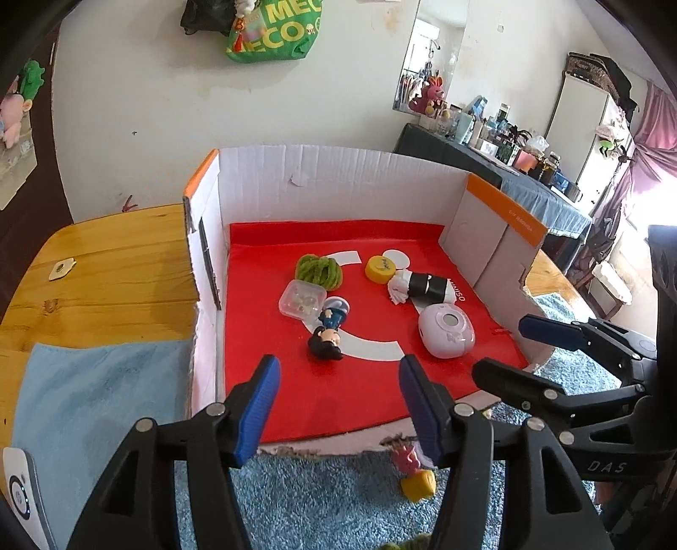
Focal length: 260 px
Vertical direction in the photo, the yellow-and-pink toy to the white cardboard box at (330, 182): up.
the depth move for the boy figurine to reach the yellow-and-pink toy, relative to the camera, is closer
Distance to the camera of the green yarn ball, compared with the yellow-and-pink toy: farther.
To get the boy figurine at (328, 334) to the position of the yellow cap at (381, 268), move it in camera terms 4.8 centimetres to the right, 5.3 centimetres up and 7.6 centimetres forward.
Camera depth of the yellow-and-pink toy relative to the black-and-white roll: closer.
